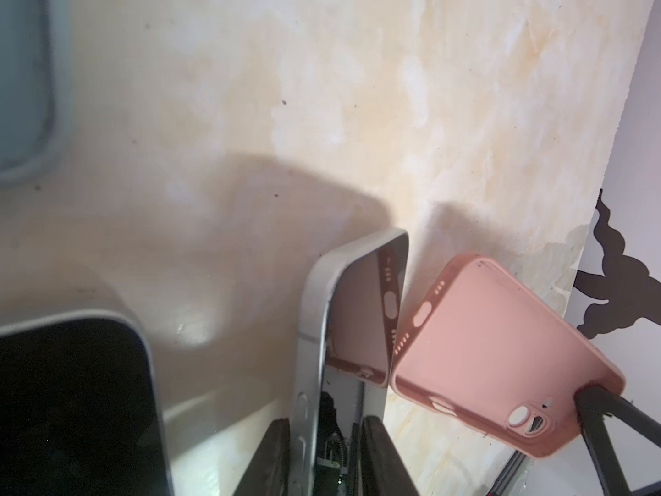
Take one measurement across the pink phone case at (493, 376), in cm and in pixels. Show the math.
Actual size ≈ 7.7 cm
Opposite edges: (458, 418), (550, 309)
Apparent size = √((550 − 458)² + (418 − 309)²) = 143 px
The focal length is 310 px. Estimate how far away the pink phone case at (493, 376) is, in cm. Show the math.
Depth = focal length × actual size ÷ apparent size = 310 × 7.7 ÷ 143 = 16.7 cm
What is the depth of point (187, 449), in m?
0.091
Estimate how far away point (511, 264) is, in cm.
24.0
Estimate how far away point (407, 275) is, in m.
0.147
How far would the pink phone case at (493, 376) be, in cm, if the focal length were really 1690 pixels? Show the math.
Depth = focal length × actual size ÷ apparent size = 1690 × 7.7 ÷ 143 = 91.0 cm
